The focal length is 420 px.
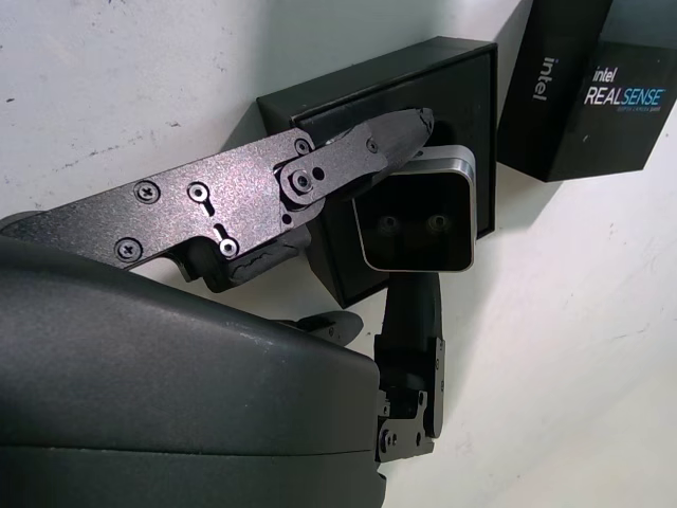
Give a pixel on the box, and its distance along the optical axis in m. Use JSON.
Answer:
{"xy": [423, 80], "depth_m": 0.144}

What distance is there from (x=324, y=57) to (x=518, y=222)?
0.176 metres

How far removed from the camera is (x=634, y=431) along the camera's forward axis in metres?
0.760

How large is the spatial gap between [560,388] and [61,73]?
524 millimetres

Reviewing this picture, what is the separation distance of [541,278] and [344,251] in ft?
0.736

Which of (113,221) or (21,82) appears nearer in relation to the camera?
(113,221)

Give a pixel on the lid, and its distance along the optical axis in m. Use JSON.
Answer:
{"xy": [608, 107], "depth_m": 0.199}

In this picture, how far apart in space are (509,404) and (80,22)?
1.484 feet

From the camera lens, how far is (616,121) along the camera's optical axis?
0.681 feet

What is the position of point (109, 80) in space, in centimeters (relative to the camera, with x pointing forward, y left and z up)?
(13.4, 7.8, 5.7)

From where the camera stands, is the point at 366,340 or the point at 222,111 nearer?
the point at 222,111

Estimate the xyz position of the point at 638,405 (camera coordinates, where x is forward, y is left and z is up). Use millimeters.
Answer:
(681, -482, -250)

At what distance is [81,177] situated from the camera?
14.4cm

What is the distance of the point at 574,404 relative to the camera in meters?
0.527

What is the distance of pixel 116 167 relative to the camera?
0.148 metres

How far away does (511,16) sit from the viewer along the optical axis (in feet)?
0.636

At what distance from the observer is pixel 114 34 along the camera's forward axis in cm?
12.9

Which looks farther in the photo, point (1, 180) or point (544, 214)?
point (544, 214)

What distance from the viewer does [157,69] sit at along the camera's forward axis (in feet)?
0.456
